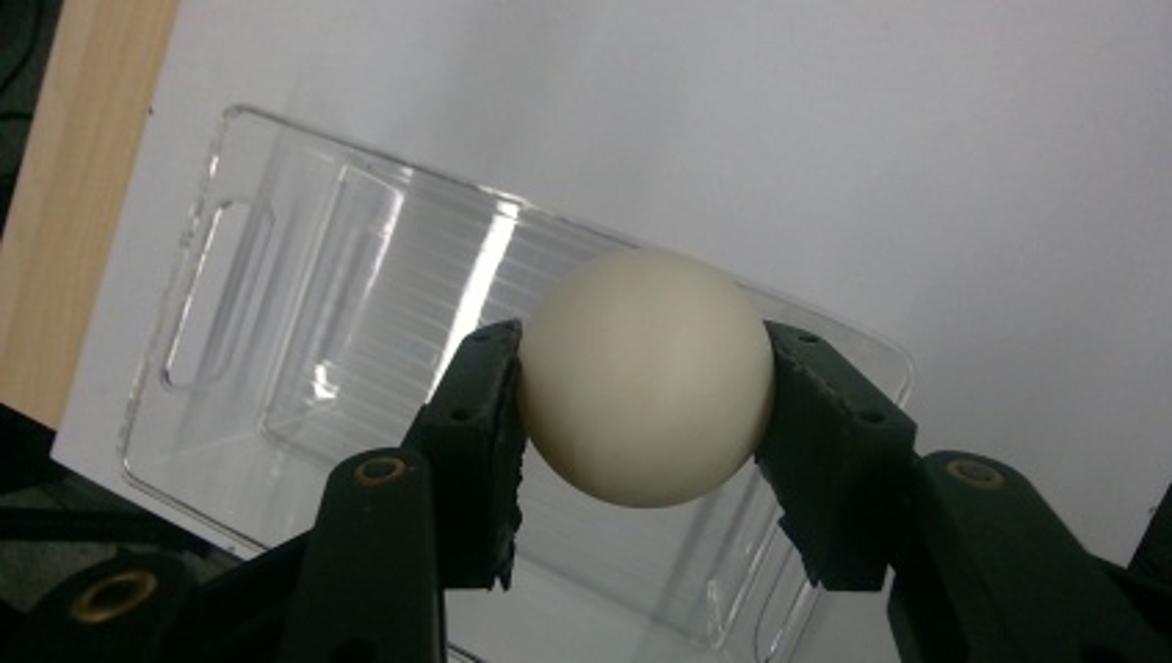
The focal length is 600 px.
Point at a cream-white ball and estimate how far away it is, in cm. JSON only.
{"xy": [645, 374], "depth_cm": 7.4}
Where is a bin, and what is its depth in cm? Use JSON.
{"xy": [319, 302], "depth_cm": 31.1}
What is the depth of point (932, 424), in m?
0.256
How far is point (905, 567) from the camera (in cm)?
6.3
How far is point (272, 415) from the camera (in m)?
0.322
